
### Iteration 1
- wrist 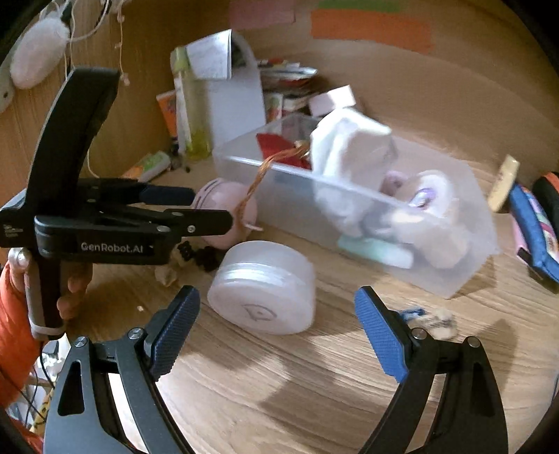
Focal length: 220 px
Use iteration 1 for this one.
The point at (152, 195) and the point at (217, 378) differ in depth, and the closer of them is the point at (217, 378).

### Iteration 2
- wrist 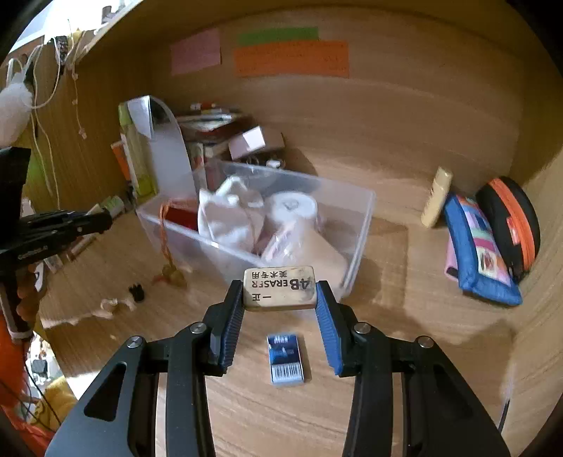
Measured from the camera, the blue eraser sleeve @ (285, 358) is 17 cm away.
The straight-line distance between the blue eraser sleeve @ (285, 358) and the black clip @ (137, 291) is 19 cm.
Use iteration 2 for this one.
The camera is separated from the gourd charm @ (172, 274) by 24 cm.
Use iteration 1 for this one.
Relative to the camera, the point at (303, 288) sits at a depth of 11 cm.
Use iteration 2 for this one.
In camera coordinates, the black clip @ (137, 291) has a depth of 22 cm.
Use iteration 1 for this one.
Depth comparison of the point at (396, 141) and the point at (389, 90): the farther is the point at (389, 90).
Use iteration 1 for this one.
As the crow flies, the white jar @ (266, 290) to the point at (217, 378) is 8 cm.
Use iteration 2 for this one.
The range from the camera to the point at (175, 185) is 28 cm.
